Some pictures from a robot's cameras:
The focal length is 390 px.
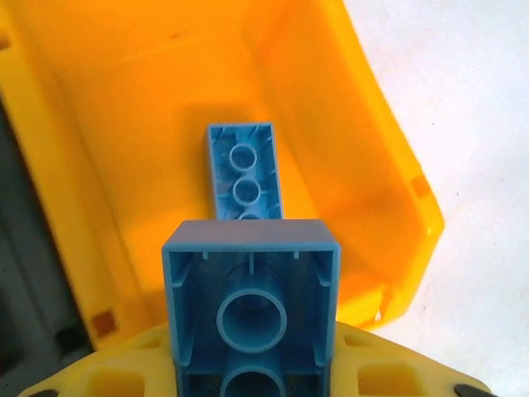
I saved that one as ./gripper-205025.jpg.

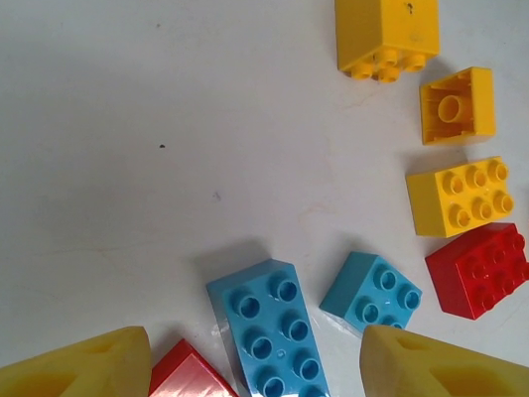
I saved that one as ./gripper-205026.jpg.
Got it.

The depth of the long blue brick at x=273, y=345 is 14.3cm.
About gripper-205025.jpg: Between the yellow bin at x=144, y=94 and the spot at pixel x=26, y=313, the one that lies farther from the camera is the yellow bin at x=144, y=94.
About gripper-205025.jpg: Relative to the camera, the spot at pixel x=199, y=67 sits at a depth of 20.4cm.
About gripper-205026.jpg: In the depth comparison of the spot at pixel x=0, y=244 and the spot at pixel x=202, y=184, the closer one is the spot at pixel x=0, y=244.
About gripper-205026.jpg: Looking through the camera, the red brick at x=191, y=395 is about 14.0cm away.
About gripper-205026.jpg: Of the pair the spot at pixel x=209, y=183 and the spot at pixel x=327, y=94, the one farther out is the spot at pixel x=327, y=94.
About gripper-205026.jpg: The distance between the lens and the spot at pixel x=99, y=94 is 14.3cm.
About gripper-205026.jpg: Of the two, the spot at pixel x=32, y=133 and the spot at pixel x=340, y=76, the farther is the spot at pixel x=340, y=76.
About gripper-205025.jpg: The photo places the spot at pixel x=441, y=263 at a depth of 22.8cm.
